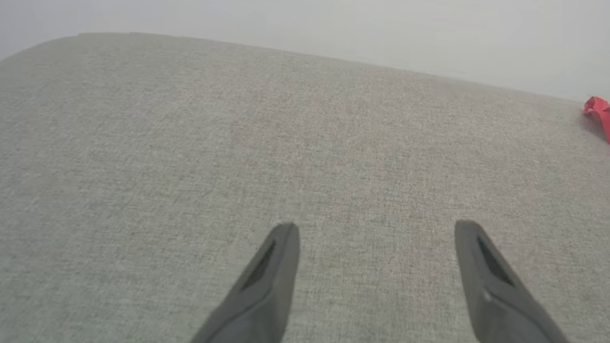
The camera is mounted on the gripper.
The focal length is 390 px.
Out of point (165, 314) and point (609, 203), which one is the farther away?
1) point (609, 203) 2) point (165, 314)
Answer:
1) point (609, 203)
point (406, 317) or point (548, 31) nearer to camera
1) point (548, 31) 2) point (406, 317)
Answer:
2) point (406, 317)
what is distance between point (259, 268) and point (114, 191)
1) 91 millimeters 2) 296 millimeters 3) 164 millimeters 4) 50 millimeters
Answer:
3) 164 millimeters
